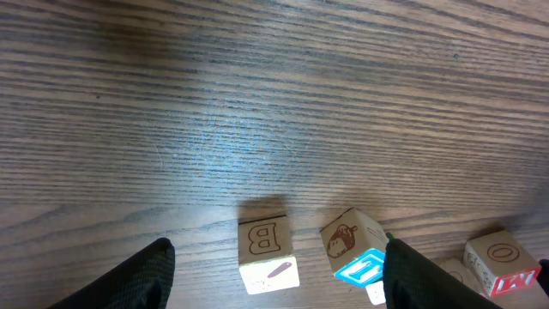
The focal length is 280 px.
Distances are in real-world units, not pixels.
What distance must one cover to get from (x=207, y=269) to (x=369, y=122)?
0.144 m

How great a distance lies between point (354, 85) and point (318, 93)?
0.65 inches

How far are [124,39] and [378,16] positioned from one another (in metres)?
0.096

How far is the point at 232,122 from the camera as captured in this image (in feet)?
0.418

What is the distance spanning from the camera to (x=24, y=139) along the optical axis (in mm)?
119

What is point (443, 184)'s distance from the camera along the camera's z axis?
170 millimetres

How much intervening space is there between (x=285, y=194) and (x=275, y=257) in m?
0.034

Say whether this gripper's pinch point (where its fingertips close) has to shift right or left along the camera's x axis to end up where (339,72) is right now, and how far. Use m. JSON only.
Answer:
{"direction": "right", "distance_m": 0.028}

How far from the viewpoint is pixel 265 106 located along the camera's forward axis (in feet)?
0.409

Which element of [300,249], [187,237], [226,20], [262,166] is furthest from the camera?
[300,249]

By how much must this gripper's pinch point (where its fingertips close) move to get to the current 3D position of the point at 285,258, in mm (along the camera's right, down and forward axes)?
(6, 21, 50)

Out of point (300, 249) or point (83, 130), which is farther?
point (300, 249)

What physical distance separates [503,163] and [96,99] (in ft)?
0.718

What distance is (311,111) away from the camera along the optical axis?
0.422 feet

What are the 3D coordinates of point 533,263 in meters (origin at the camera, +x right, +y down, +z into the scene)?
(0.175, 0.073, 0.188)

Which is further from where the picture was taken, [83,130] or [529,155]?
[529,155]

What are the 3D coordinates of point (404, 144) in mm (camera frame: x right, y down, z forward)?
(68, -6, 147)

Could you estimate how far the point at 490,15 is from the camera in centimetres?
11.3

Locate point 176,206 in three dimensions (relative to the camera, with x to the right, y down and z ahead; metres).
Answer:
(-0.055, 0.028, 0.153)

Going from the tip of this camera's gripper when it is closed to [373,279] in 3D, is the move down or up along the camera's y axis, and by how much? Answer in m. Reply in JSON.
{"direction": "down", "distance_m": 0.041}

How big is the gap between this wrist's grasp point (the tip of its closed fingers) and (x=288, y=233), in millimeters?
63

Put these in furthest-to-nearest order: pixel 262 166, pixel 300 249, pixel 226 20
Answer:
pixel 300 249, pixel 262 166, pixel 226 20

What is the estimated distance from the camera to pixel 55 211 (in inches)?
5.71

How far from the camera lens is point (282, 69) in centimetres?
11.6

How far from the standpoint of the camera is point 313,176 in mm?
153

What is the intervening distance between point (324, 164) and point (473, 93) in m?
0.080
